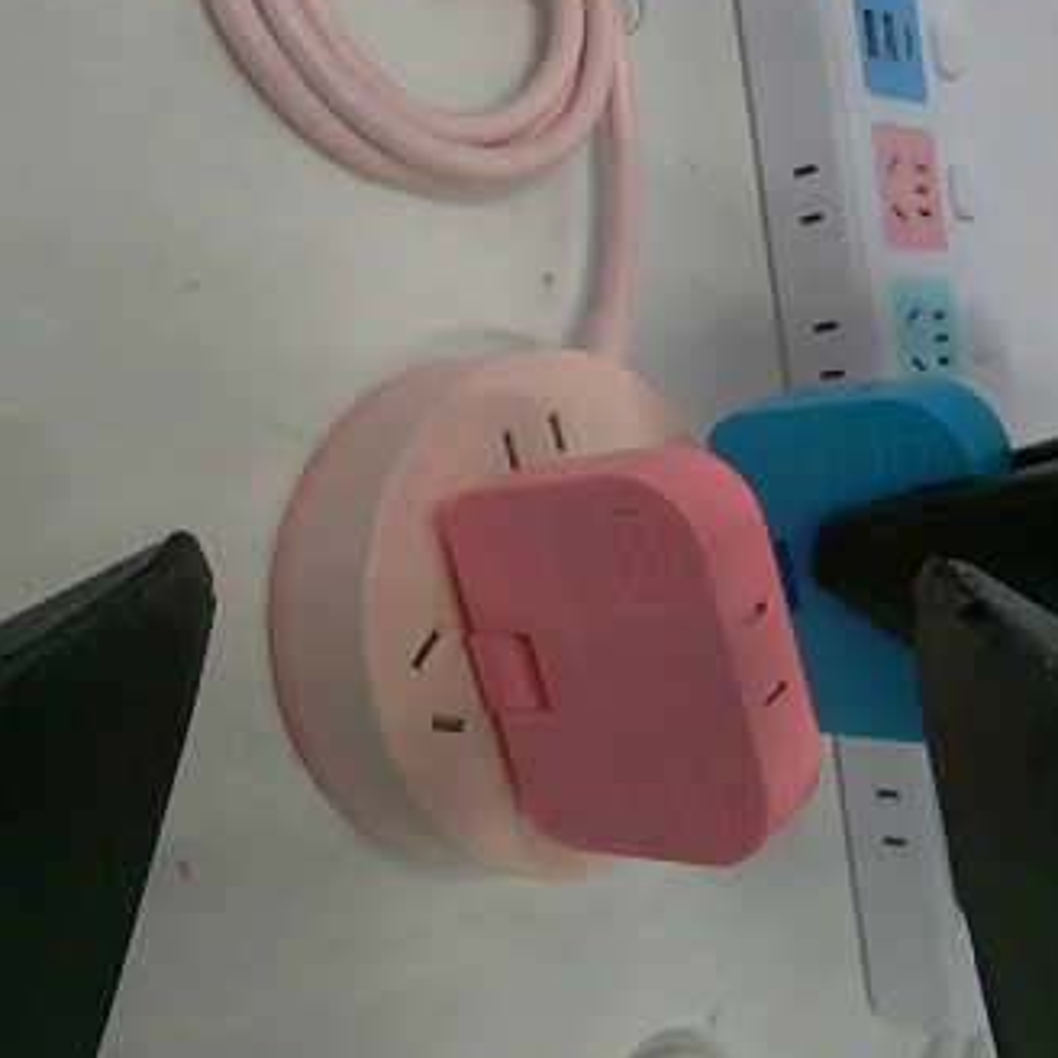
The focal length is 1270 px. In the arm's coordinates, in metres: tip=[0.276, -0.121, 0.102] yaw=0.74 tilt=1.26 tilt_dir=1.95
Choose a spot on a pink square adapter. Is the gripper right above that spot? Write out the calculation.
Pink square adapter: at (617, 575)
Going straight down, the gripper lands at: (165, 614)
Error right in the picture ≈ 0.033 m
Error up in the picture ≈ 0.005 m
Picture right, in the arm's axes = (cos(yaw), sin(yaw)) = (cos(0.74), sin(0.74)) = (0.738, 0.674)
Picture up, in the arm's axes = (-sin(yaw), cos(yaw)) = (-0.674, 0.738)
Move = error right × picture right + error up × picture up = 0.033 × (0.738, 0.674) + 0.005 × (-0.674, 0.738) = (0.021, 0.026) m
Goal = tip + move = (0.276, -0.121) + (0.021, 0.026) = (0.297, -0.095) m
Distance to move = √(0.021² + 0.026²) = 0.033 m
Lined up (within 0.02 m)? 0.033 ≥ 0.02, so no
